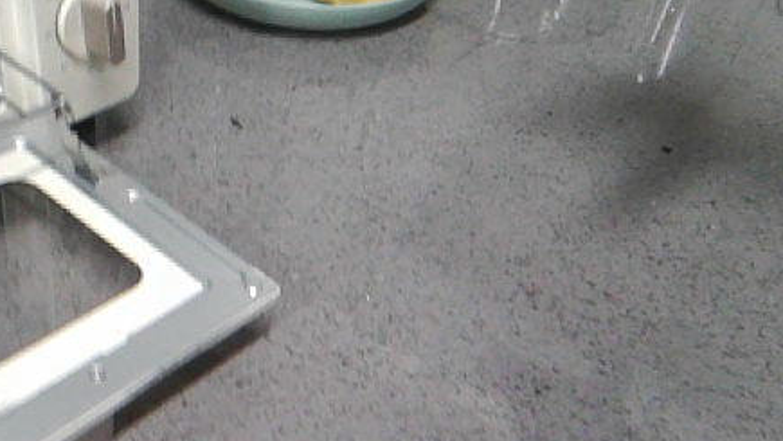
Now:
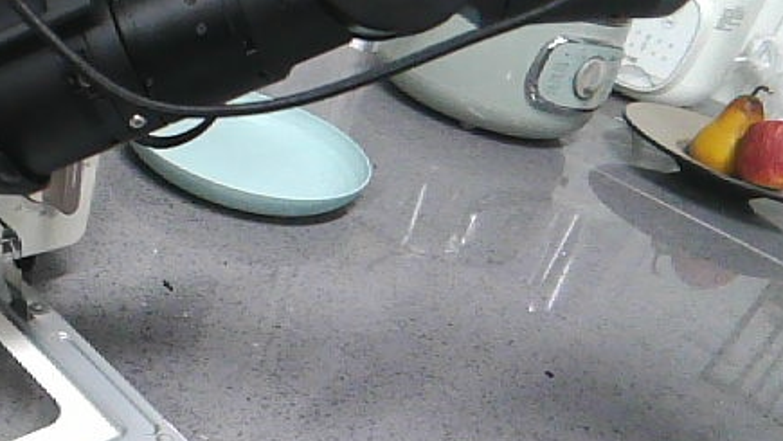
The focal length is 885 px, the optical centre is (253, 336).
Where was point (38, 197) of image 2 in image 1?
[82, 52]
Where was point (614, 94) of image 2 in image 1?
out of view
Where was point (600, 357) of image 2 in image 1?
[724, 121]
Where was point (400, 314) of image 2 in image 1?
[491, 111]
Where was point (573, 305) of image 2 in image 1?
[688, 67]
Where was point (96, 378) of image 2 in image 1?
[173, 232]
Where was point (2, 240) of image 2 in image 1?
[53, 105]
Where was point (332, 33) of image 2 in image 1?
moved
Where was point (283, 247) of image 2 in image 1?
[354, 59]
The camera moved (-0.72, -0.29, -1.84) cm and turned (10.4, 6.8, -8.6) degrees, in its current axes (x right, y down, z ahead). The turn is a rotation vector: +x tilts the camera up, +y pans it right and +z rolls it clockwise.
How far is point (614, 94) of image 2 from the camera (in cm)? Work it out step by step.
Match in image 1: out of view, so can't triangulate
Estimated depth ≈ 115.4 cm
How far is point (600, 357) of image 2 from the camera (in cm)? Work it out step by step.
Match in image 1: (724, 121)
Lens distortion: small
With the camera's turn undone = (724, 121) rotated by (-10.4, -6.8, 8.6) degrees = (602, 352)
Shift in y = 352 − 357 = -5 px, too small to triangulate
Estimated depth ≈ 58.4 cm
